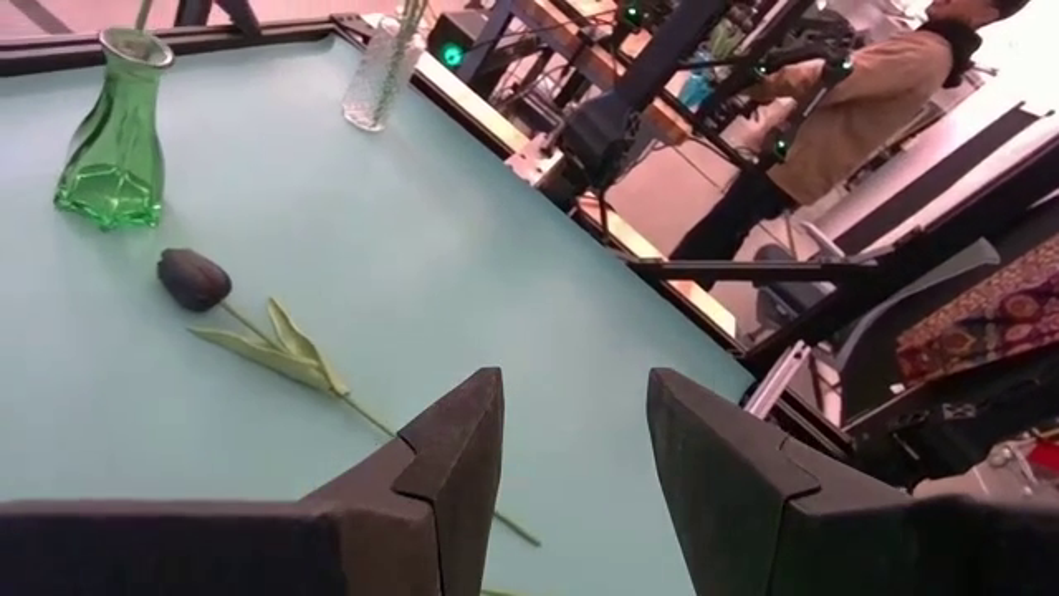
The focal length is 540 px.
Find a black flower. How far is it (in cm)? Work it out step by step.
Location: (196, 282)
Edge pixels: (165, 250), (217, 303)
Span in pixels = √((217 - 165)² + (303 - 250)²) = 74 px
True span ≈ 4.8 cm
Depth = focal length × true span / span in pixels = 540 × 4.8 / 74 = 35.0 cm
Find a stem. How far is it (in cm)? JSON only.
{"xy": [229, 308], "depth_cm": 38.1}
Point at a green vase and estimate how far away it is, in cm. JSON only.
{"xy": [111, 181], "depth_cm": 35.3}
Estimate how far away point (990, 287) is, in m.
2.69
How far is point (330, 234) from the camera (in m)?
0.48
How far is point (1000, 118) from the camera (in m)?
3.34
